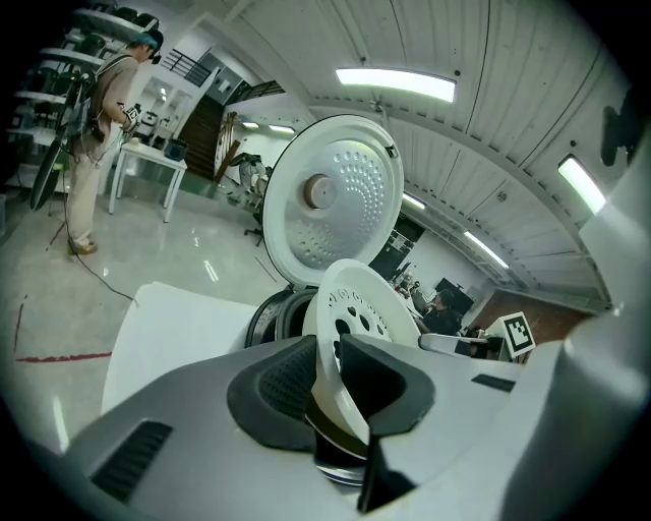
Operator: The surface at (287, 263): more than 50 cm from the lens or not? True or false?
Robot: False
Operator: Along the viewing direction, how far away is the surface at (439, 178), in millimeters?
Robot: 2250 mm
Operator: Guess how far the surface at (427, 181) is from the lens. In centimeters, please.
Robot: 261.1 cm
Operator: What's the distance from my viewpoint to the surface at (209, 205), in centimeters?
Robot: 230.9 cm
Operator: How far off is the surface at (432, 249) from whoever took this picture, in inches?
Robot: 157.4 in
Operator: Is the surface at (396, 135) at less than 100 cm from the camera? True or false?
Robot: False
